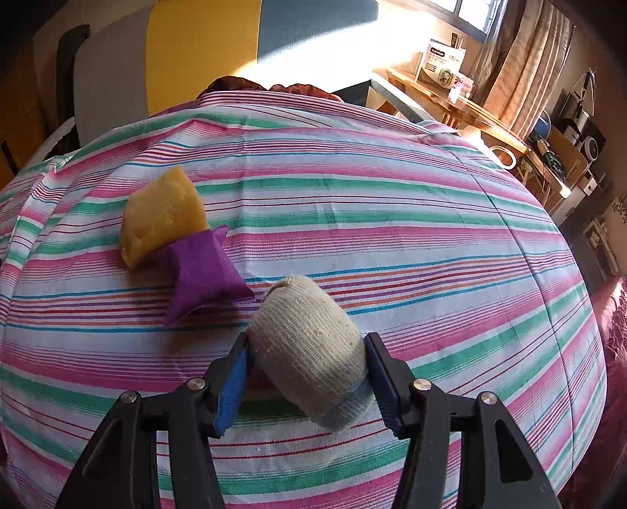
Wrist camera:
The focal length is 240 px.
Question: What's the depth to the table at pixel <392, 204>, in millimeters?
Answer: Depth: 218 millimeters.

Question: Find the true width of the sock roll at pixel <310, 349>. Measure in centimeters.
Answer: Approximately 4.9 centimeters.

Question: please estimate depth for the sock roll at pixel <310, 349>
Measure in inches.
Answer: Approximately 4.0 inches.

